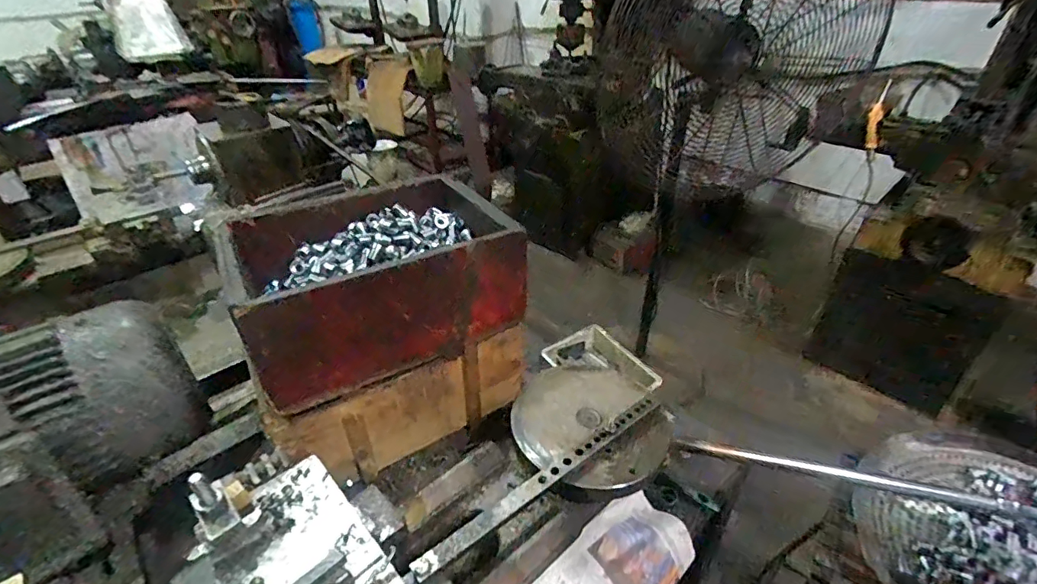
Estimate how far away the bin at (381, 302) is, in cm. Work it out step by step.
Opposite edges: (237, 333), (522, 227)
Real size ≈ 42.3 cm
Size in pixels = sqrt((522 - 237)^2 + (333 - 227)^2) = 304 px
Focal length ≈ 490 px
Distance from the camera = focal length * real size / size in pixels = 490 * 42.3 / 304 = 68.2 cm
